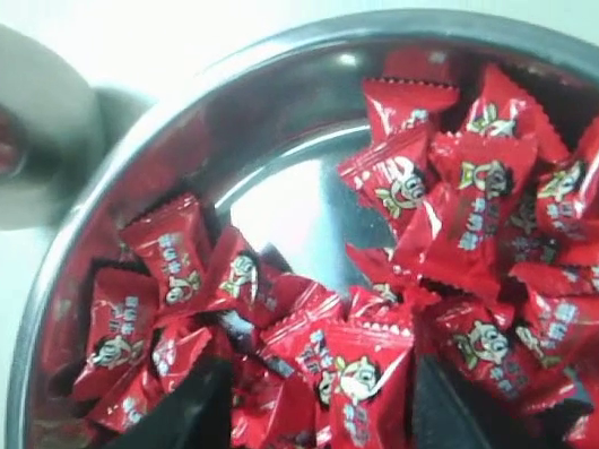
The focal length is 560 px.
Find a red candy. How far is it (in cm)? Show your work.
Pixel: (123, 305)
Opposite edges: (106, 392), (130, 272)
Apparent size = √((130 - 106)² + (392 - 272)²) = 122 px
True size ≈ 4.2 cm
Distance = focal length × true size / apparent size = 560 × 4.2 / 122 = 19.3 cm
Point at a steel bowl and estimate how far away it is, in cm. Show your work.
Pixel: (254, 136)
Opposite edges: (234, 55), (343, 286)
Apparent size = √((343 - 234)² + (286 - 55)²) = 255 px
True size ≈ 8.1 cm
Distance = focal length × true size / apparent size = 560 × 8.1 / 255 = 17.8 cm
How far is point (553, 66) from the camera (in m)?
0.139
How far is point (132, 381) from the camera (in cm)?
19.3
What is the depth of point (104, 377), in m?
0.192
